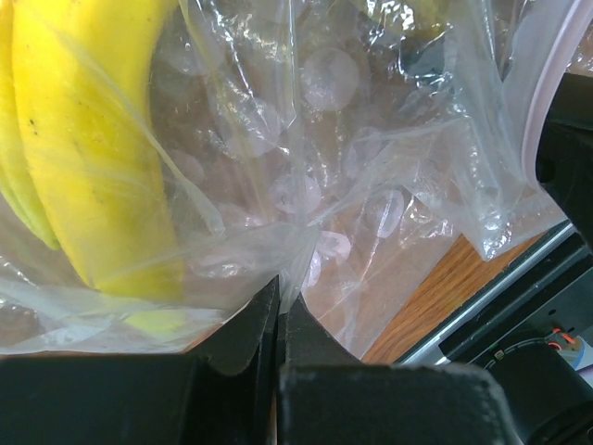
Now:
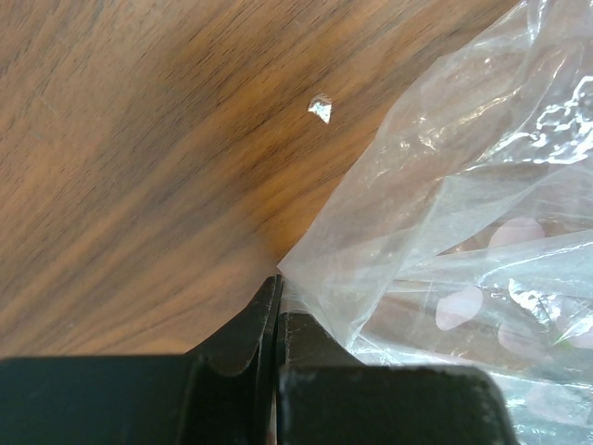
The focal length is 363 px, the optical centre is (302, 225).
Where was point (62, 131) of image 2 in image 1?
out of view
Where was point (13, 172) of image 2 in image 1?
out of view
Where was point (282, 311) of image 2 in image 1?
on the gripper
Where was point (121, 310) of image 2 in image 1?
hidden
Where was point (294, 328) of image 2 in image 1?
on the gripper
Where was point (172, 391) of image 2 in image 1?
on the gripper
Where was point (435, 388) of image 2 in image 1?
on the gripper
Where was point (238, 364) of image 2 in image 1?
on the gripper
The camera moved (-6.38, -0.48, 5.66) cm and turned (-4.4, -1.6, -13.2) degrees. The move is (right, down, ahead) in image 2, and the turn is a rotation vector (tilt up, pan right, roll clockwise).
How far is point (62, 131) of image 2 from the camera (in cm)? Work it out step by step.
In image 1: out of view, so can't triangulate
Depth ~ 11.4 cm
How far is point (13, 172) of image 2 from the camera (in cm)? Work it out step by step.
In image 1: out of view, so can't triangulate
Depth ~ 12.2 cm
